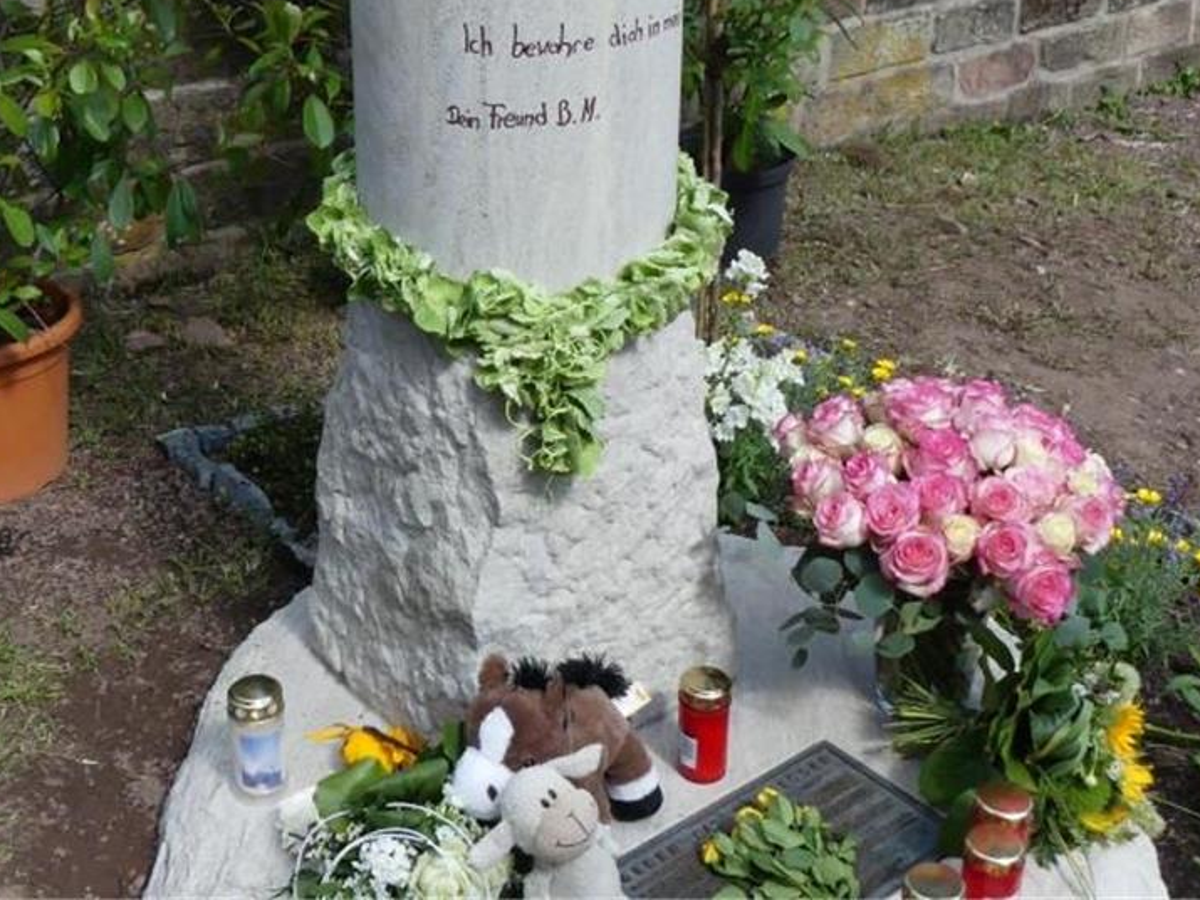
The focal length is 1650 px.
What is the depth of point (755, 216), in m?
4.773
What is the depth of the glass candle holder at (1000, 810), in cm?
235.2
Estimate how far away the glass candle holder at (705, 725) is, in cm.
255.7
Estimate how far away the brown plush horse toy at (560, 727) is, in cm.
242.6
